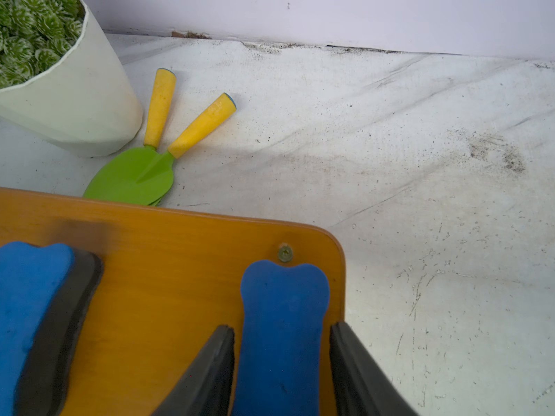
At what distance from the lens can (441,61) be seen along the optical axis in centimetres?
35.1

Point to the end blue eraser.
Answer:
(283, 291)

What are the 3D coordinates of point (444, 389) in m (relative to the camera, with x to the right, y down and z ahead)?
(0.157, 0.158, 0.220)

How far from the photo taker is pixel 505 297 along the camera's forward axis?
0.24 m

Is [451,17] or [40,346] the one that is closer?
[40,346]

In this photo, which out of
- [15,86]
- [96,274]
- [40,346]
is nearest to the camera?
[40,346]

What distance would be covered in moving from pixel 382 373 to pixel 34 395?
0.13 metres

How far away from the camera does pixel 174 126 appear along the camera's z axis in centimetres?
32.6

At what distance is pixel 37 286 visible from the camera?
101 millimetres

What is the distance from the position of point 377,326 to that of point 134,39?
525 mm

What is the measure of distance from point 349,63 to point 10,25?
1.223 feet

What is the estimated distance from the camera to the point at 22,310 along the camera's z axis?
0.320 feet

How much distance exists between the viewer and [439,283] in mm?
250

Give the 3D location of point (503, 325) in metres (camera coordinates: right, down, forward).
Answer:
(0.229, 0.111, 0.235)

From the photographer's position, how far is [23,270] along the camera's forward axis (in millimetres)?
103

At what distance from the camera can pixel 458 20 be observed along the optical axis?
1.028 feet

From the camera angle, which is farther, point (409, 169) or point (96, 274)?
point (409, 169)

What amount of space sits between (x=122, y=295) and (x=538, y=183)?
0.44 m

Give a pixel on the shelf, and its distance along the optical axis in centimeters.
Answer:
(167, 252), 12.3 centimeters
